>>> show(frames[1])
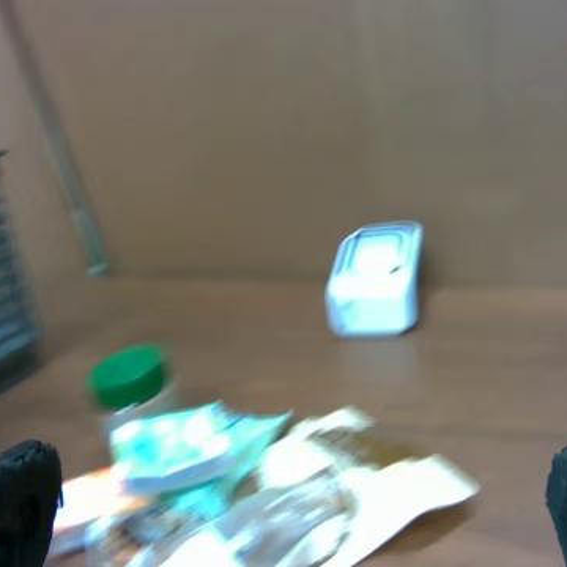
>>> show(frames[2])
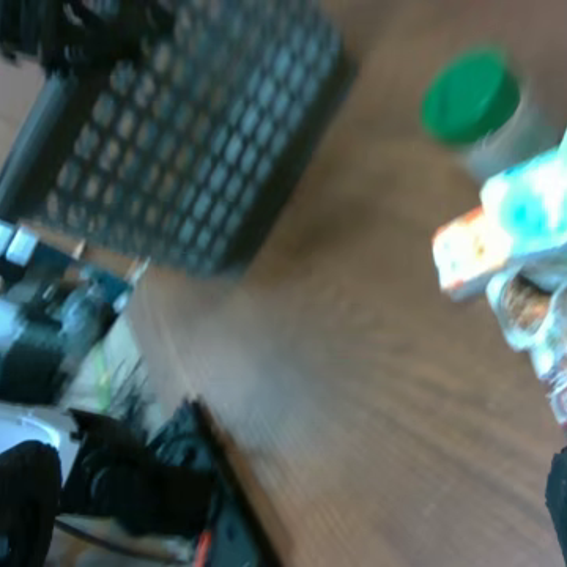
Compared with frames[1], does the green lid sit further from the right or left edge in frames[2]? left
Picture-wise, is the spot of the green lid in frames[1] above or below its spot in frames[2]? below
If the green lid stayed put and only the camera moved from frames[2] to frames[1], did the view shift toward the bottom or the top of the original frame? the top
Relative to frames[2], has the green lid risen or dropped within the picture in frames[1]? dropped
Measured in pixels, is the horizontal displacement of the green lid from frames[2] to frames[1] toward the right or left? left
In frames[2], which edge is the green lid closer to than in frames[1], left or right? right
